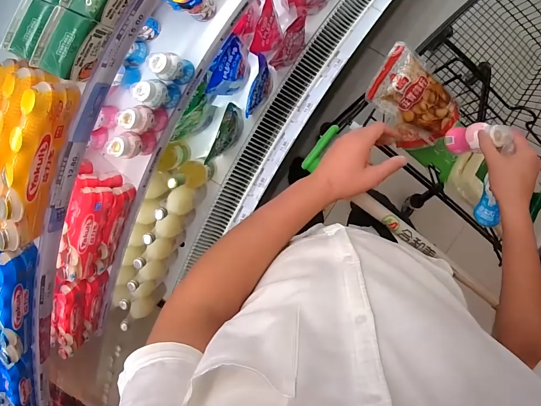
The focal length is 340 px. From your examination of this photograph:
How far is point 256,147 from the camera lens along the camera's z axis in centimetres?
106.1

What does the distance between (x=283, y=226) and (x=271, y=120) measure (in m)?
0.642

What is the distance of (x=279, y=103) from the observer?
40.00 inches

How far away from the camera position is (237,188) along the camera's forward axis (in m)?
1.098

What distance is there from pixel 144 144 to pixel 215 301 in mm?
428

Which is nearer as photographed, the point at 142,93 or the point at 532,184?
the point at 532,184

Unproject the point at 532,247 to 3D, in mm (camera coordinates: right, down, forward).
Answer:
(370, 61, 375)

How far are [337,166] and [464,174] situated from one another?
368mm

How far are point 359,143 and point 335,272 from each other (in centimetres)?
23.3

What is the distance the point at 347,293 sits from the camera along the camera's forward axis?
1.028 ft

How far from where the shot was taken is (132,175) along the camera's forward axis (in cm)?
74.3

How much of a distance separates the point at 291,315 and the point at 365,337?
76 millimetres

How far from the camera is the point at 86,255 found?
2.169ft

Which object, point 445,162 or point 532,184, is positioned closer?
point 532,184

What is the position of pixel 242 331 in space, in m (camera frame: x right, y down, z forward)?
(-0.031, 0.122, 0.310)

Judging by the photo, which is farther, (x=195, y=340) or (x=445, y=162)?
(x=445, y=162)

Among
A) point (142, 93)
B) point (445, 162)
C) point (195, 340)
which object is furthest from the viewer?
point (445, 162)

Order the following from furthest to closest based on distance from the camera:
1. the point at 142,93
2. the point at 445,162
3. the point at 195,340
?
the point at 445,162
the point at 142,93
the point at 195,340

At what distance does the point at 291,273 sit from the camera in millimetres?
398

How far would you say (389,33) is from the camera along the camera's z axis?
58.20 inches

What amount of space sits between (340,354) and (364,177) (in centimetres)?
29.8

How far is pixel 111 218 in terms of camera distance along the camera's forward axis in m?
0.688

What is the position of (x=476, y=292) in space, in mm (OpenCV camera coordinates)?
(399, 177, 560)
